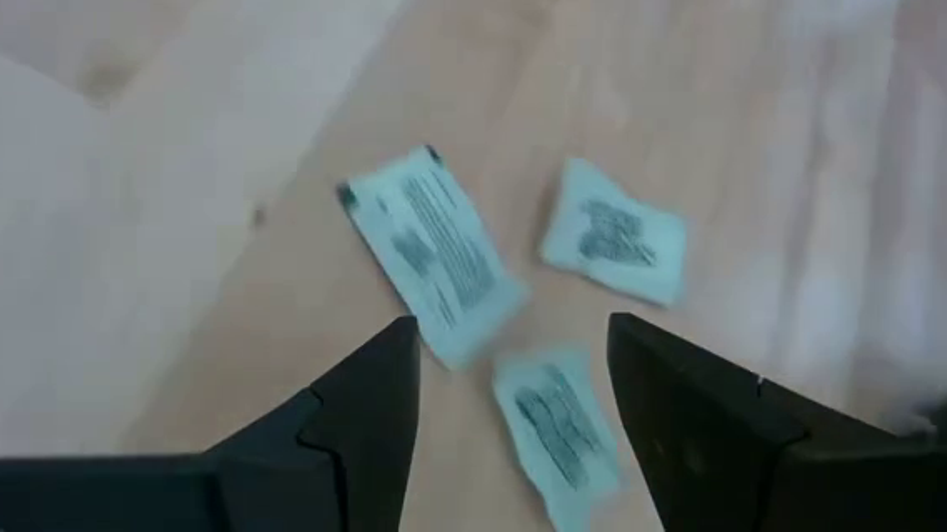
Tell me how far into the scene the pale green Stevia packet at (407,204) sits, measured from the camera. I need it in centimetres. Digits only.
16.0
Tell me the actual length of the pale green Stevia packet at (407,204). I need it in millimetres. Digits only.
60
